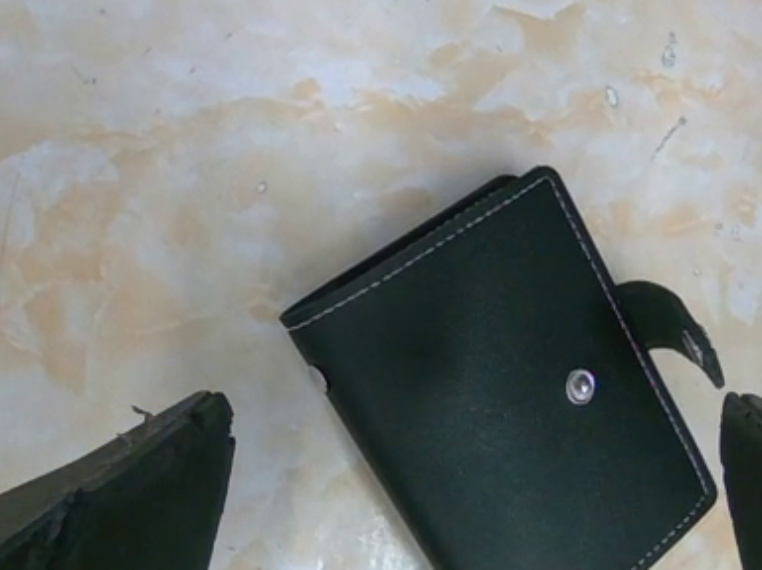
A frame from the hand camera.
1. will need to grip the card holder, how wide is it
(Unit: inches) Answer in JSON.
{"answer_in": 3.4}
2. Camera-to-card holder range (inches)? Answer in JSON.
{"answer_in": 7.9}
